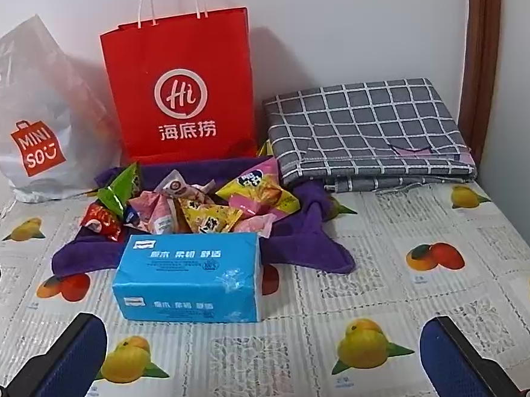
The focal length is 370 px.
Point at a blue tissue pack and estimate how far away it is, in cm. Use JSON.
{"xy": [174, 278], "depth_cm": 36.6}
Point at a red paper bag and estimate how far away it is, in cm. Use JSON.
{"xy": [181, 82], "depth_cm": 54.2}
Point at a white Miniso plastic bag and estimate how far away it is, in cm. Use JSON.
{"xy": [44, 126], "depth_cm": 52.3}
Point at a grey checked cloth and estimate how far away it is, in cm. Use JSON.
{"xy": [375, 133], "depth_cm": 62.2}
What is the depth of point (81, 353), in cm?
9.0
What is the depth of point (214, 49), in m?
0.517
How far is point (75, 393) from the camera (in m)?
0.084
